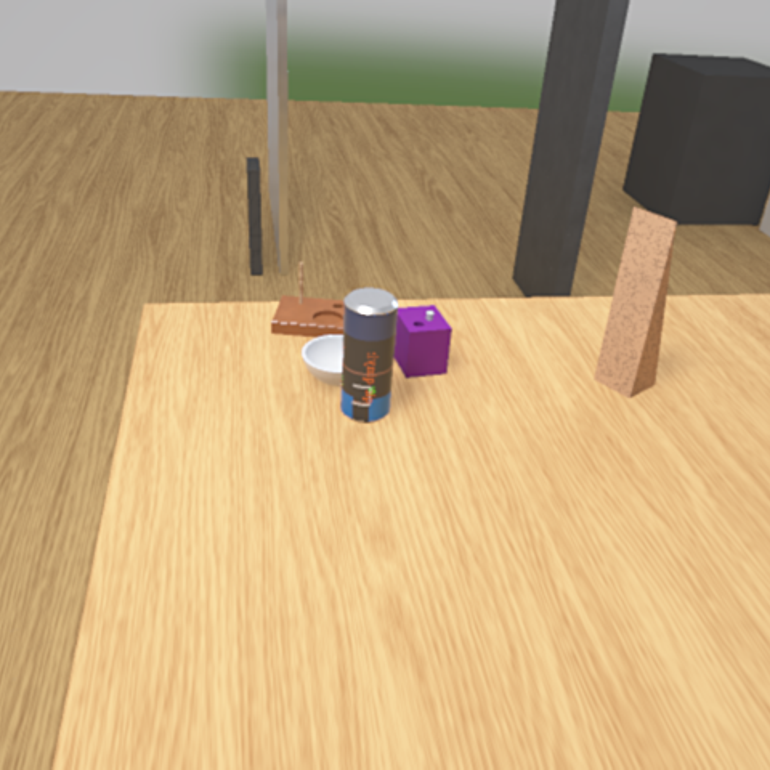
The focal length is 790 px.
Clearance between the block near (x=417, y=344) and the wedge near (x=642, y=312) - 0.176 m
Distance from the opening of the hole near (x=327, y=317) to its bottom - 0.006 m
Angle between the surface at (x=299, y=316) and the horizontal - 2°
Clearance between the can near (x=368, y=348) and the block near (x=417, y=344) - 0.058 m
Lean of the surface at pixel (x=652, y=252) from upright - 0°
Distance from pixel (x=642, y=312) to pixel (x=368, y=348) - 0.309 m
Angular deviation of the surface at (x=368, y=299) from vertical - 89°
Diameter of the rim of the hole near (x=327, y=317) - 0.038 m
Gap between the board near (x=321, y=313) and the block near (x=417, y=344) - 0.051 m
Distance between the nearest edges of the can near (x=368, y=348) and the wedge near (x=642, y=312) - 0.258 m
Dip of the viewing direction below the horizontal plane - 32°
